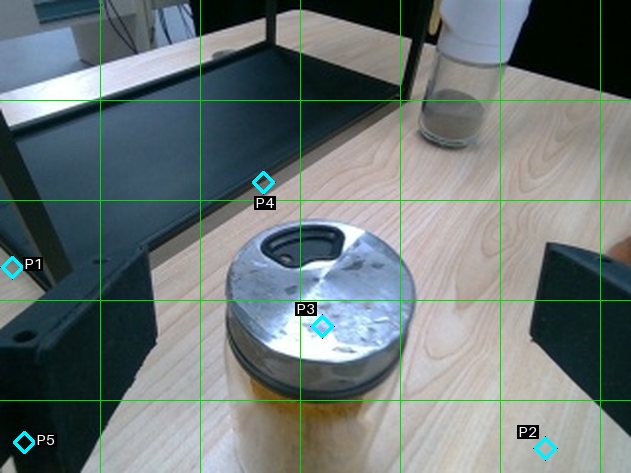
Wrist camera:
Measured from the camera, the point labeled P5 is 2.3 inches away.
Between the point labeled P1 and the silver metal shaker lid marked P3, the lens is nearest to the silver metal shaker lid marked P3.
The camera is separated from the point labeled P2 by 8.3 inches.
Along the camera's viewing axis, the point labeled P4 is 14.0 inches out.
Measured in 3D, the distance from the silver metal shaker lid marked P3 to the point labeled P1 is 9.4 inches.
